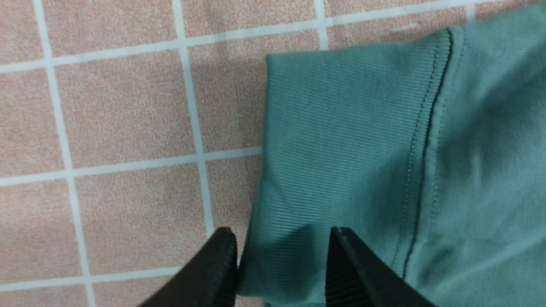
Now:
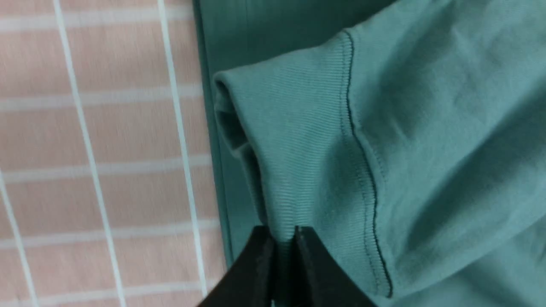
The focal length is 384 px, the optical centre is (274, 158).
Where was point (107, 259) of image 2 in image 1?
out of view
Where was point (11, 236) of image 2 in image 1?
out of view
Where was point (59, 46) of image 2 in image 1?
out of view
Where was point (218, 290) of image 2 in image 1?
on the gripper
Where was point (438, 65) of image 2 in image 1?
out of view
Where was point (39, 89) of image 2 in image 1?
out of view
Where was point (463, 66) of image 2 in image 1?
out of view
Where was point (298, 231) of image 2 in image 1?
on the gripper
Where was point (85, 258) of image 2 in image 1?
out of view
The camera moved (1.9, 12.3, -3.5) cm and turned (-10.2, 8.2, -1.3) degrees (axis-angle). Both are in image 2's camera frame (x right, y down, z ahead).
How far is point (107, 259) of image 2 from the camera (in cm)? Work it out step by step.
Same point in image 1: out of view, so can't triangulate
Depth: about 21.3 cm
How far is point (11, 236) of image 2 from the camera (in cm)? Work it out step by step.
Same point in image 1: out of view, so can't triangulate
Depth: about 20.6 cm
